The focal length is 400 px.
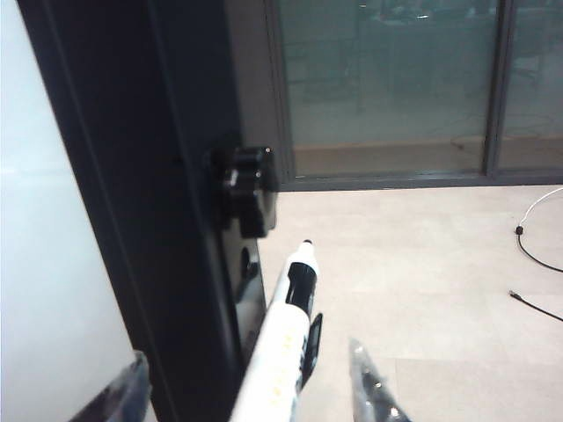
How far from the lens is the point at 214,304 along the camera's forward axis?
0.095 metres

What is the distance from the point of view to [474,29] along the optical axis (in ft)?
5.925

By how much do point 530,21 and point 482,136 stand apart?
1.763ft

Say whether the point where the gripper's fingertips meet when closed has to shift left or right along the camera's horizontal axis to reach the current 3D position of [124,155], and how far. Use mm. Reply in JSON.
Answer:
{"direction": "left", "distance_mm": 23}

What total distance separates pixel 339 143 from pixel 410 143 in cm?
36.6

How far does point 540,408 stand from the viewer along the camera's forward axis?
96.8 cm

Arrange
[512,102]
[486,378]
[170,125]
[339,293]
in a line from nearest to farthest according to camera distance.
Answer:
[170,125] < [486,378] < [339,293] < [512,102]

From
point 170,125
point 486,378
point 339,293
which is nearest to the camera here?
point 170,125

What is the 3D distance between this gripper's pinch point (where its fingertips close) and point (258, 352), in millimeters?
13

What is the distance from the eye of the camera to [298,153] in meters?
2.175

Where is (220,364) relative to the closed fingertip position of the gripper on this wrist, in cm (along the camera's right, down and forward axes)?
(-0.8, 0.2, 0.6)

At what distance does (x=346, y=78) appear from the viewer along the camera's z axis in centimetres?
196.6

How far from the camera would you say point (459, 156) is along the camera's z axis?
2.081 metres

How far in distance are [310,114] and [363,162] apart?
38.6 cm

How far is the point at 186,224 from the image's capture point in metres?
0.084

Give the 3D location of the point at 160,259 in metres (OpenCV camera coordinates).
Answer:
(-0.028, 0.011, 0.089)

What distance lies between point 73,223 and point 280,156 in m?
1.681

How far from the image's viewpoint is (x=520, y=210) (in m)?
1.859

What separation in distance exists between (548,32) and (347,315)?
155.0cm

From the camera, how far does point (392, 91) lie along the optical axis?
6.464 feet

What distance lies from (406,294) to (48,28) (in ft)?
4.729

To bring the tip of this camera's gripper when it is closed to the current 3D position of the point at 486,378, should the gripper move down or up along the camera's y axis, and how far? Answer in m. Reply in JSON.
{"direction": "down", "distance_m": 0.409}

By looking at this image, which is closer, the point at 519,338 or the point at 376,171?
the point at 519,338

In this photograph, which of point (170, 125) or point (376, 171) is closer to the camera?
point (170, 125)

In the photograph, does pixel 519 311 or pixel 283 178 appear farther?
pixel 283 178

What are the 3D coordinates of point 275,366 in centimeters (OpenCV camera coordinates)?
(-0.3, 4.0, 10.3)

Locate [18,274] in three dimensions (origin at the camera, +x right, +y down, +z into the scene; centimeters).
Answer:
(-37.0, 9.0, 55.5)
